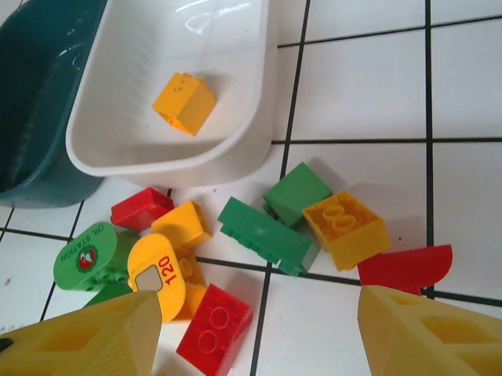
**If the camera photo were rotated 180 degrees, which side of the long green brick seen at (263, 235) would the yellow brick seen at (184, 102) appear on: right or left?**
right

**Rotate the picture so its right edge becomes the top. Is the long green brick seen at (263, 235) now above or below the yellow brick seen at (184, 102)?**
above

